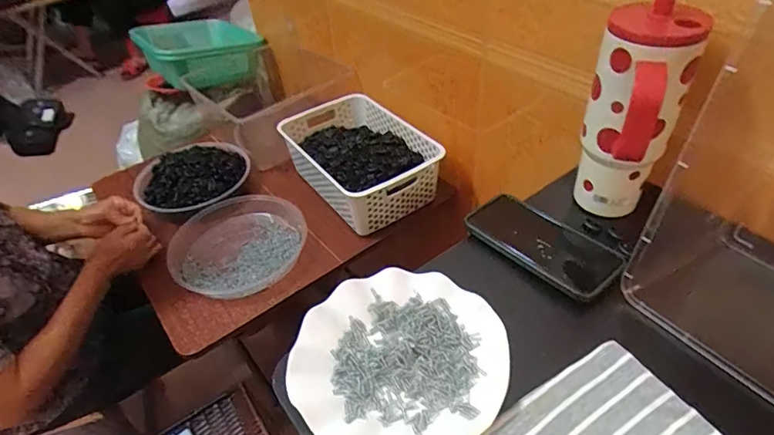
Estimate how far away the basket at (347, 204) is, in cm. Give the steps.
Edges: (316, 106), (417, 210)
Actual size ≈ 28.6 cm
Size in pixels = √((417 - 316)² + (210 - 106)²) = 145 px
Focal length ≈ 470 px
Depth = focal length × actual size / size in pixels = 470 × 28.6 / 145 = 92.7 cm
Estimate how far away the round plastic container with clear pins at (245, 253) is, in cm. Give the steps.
Edges: (167, 247), (304, 246)
Actual size ≈ 25.0 cm
Size in pixels = √((304 - 167)² + (247 - 246)²) = 137 px
Depth = focal length × actual size / size in pixels = 470 × 25.0 / 137 = 85.8 cm
